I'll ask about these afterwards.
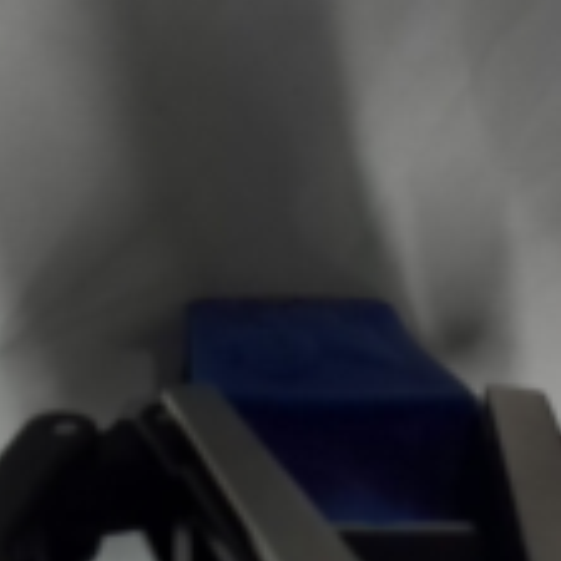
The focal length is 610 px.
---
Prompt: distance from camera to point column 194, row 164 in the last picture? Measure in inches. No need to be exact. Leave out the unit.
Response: 6

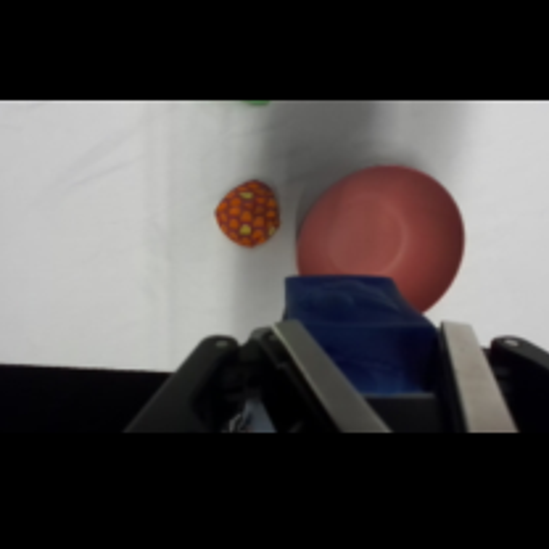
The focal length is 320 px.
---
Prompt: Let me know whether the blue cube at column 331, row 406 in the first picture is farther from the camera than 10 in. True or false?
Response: false

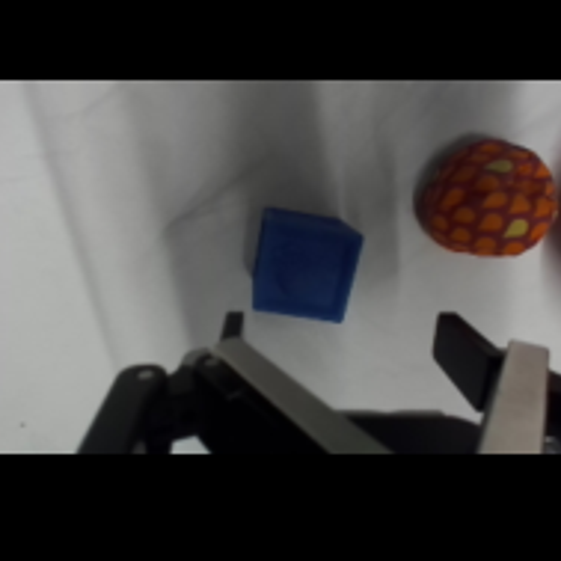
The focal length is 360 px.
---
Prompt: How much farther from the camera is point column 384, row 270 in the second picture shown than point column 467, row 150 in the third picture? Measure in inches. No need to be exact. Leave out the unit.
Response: 7

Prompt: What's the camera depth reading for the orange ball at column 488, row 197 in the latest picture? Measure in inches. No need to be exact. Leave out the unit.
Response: 8

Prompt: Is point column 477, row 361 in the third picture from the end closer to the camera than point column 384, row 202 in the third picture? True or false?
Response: true

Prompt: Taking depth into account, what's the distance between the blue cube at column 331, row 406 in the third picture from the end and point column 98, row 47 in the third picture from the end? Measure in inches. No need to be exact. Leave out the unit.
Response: 4

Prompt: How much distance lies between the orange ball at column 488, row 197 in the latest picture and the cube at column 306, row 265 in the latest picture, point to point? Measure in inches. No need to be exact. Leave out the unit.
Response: 4

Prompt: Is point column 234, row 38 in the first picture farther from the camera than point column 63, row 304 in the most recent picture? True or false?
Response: false

